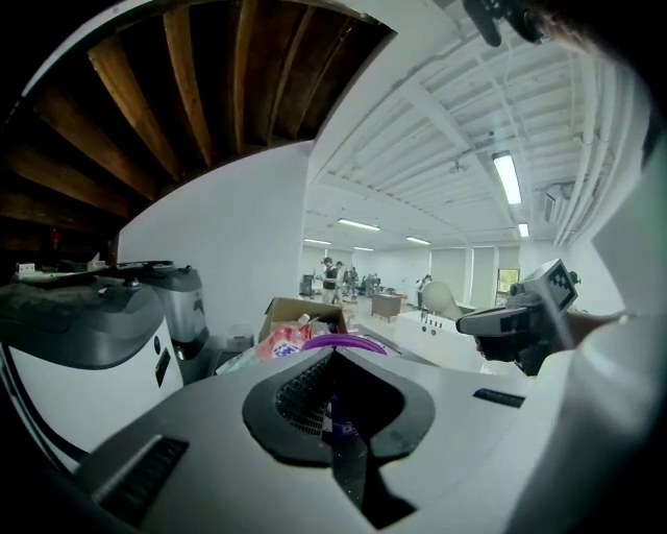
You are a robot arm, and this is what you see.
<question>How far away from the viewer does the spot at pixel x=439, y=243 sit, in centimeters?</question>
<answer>It's 465.8cm away.</answer>
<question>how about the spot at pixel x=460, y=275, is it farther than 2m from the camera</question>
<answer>yes</answer>
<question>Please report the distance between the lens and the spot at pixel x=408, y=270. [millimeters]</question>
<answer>It's 5083mm away.</answer>
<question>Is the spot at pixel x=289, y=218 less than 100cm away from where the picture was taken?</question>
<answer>no</answer>
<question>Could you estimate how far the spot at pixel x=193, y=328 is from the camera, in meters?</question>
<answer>Close to 0.748m.</answer>
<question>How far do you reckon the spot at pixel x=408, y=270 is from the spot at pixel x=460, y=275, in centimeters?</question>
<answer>It comes to 172.5cm.</answer>
